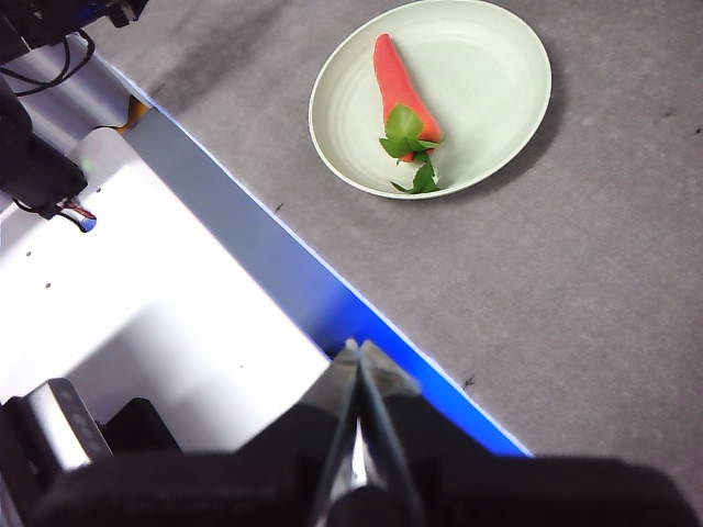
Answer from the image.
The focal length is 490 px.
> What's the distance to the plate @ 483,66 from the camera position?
42.9 centimetres
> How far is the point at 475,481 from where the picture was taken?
5.5 centimetres
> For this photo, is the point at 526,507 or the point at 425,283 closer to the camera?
the point at 526,507
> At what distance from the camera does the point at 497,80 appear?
42.0 centimetres
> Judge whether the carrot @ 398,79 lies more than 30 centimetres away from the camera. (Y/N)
Y
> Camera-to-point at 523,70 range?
40.4 centimetres
